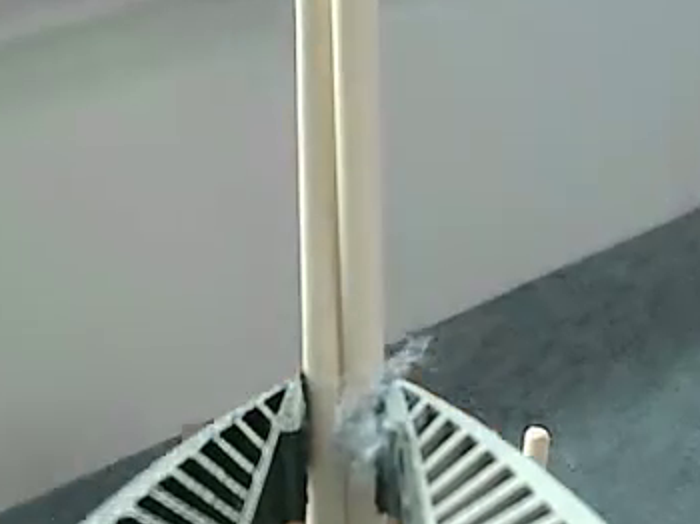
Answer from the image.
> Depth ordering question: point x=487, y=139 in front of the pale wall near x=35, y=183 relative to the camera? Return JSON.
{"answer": false}
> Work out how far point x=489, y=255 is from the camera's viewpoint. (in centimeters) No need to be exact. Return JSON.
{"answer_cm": 52}
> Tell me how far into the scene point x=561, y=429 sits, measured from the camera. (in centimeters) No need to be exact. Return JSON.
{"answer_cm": 45}
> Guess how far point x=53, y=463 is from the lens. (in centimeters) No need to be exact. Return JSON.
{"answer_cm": 46}
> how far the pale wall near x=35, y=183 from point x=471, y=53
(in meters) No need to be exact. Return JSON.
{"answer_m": 0.21}
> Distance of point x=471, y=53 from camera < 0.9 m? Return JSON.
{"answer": true}
